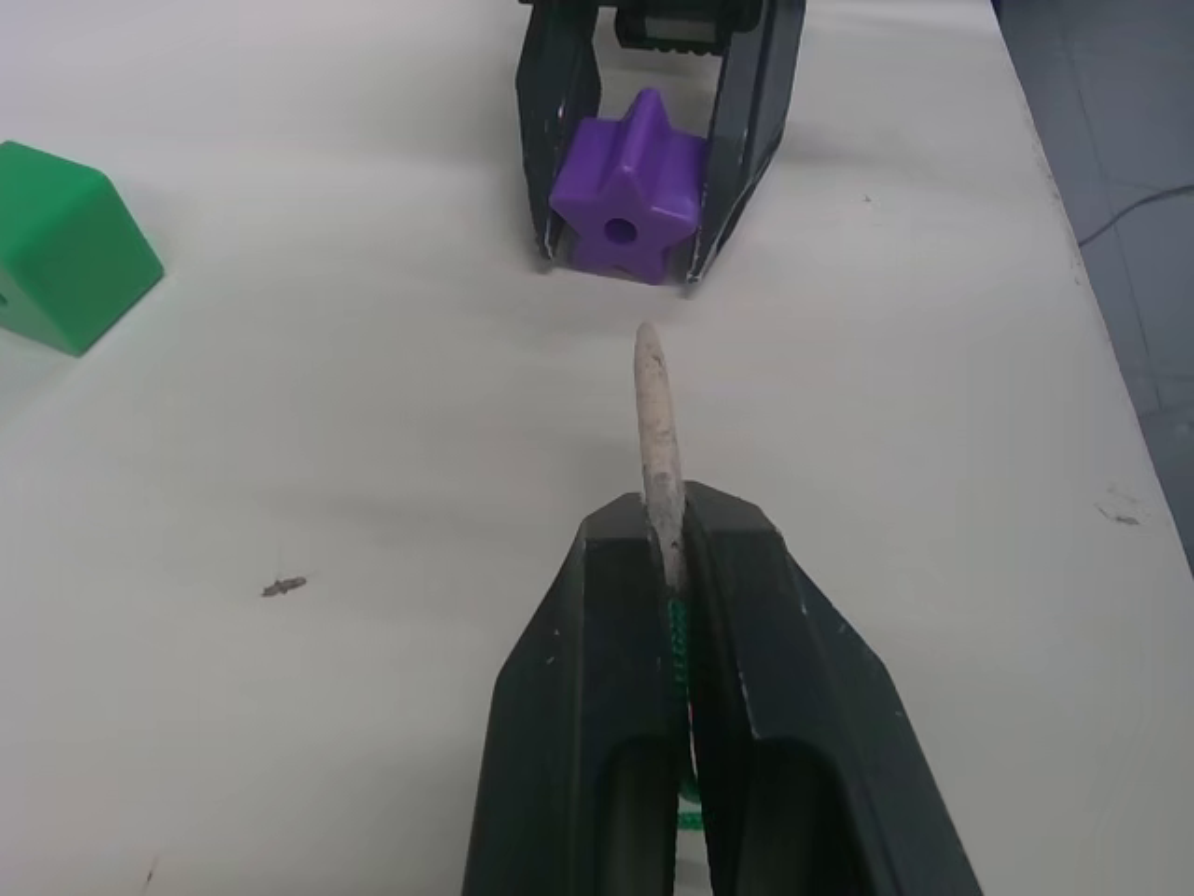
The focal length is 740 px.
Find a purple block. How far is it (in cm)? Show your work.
Position in the image: (629, 187)
Opposite edges: (611, 273), (648, 90)
Apparent size = √((648 - 611)² + (273 - 90)²) = 187 px
Real size ≈ 4.0 cm
Depth = focal length × real size / apparent size = 740 × 4.0 / 187 = 15.8 cm
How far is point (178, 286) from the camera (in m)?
0.175
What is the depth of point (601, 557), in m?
0.076
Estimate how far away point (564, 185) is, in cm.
16.0
